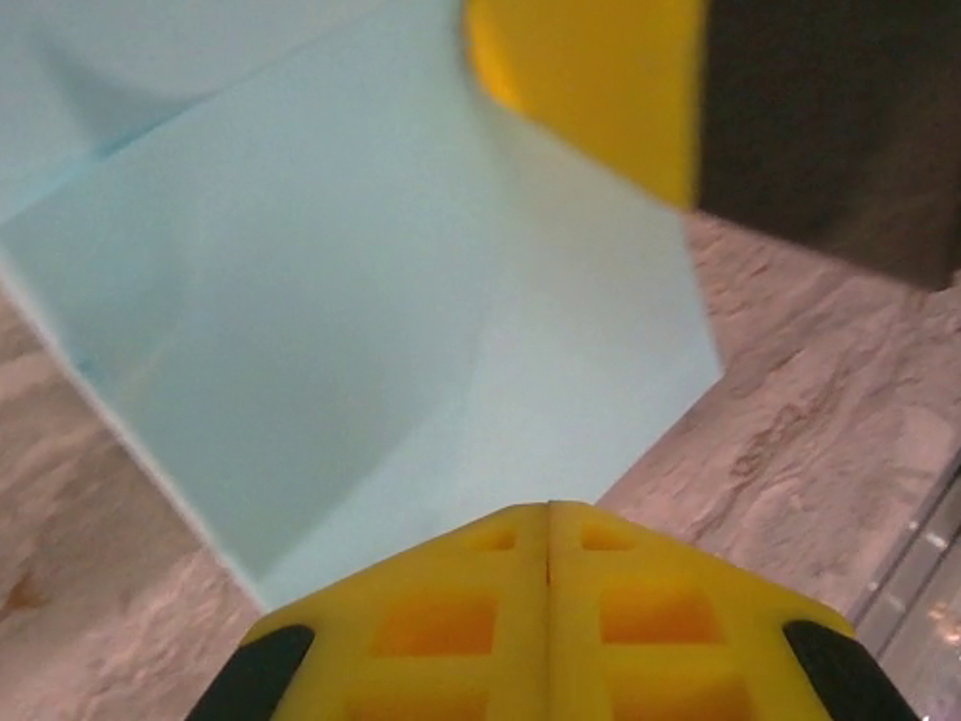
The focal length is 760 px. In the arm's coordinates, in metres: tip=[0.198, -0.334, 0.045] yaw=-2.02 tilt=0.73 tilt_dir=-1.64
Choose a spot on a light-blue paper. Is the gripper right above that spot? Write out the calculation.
Light-blue paper: pixel (371, 317)
Going straight down, the gripper lands at: (410, 457)
Error right in the picture ≈ -0.006 m
Error up in the picture ≈ 0.024 m
Picture right, in the arm's axes = (cos(yaw), sin(yaw)) = (cos(-2.02), sin(-2.02)) = (-0.434, -0.901)
Picture up, in the arm's axes = (-sin(yaw), cos(yaw)) = (0.901, -0.434)
Move = error right × picture right + error up × picture up = -0.006 × (-0.434, -0.901) + 0.024 × (0.901, -0.434) = (0.024, -0.005) m
New position = tip + move = (0.198, -0.334) + (0.024, -0.005) = (0.222, -0.339) m
Length of the move = √(0.024² + (-0.005)²) = 0.025 m
Lined up (within 0.02 m)? 0.025 ≥ 0.02, so no
